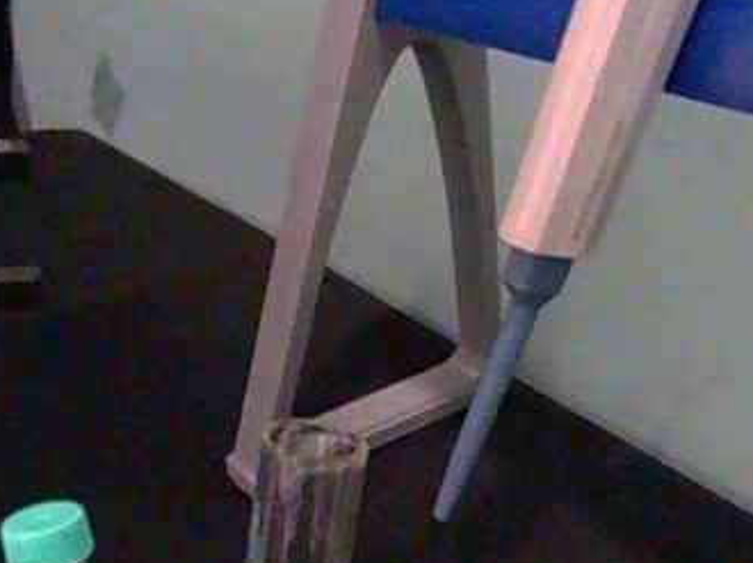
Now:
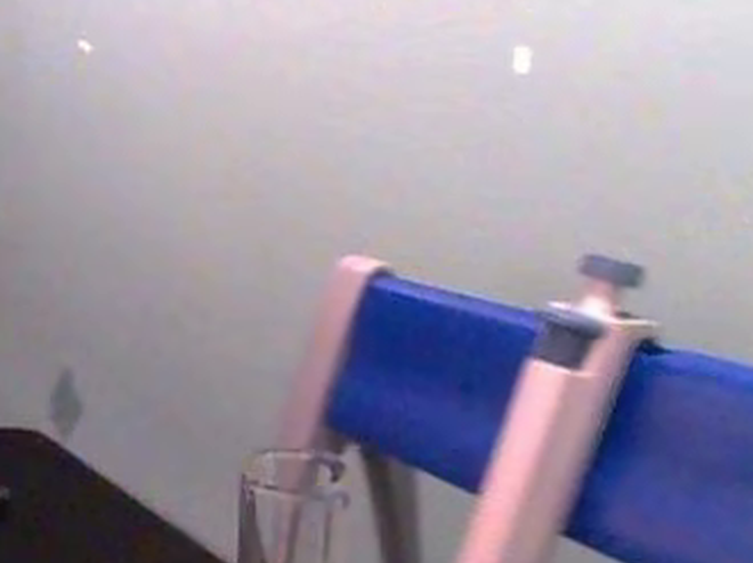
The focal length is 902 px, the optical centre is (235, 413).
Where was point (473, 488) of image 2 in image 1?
[555, 57]
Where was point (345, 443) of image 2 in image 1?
[397, 46]
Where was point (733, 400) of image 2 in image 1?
out of view
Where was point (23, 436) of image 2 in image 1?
[67, 136]
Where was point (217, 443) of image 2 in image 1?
[267, 108]
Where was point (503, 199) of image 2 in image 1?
out of view
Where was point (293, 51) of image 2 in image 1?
out of view
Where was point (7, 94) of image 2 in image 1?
out of view
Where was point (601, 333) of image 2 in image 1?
out of view
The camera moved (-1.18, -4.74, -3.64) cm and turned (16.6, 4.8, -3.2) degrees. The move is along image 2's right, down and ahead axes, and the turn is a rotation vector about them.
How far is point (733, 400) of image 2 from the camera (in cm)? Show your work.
In image 1: out of view, so can't triangulate
Depth ~ 26.0 cm
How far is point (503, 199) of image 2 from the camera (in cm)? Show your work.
In image 1: out of view, so can't triangulate
Depth ~ 44.7 cm
